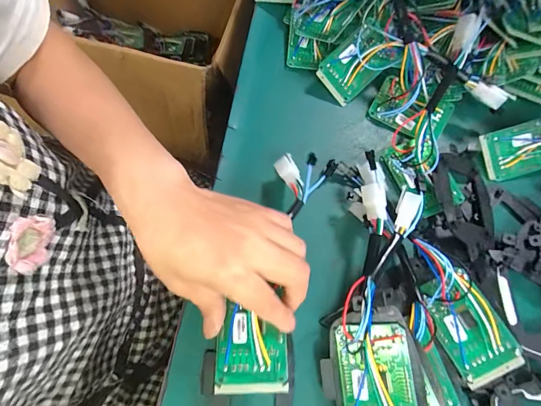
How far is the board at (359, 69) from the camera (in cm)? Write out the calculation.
Edges: (330, 93), (398, 39)
Physical size ≈ 8.9 cm
Size in the image = √((398 − 330)² + (93 − 39)²) = 87 px
Focal length ≈ 320 px
Depth = focal length × physical size ÷ size in the image = 320 × 8.9 ÷ 87 = 32.7 cm
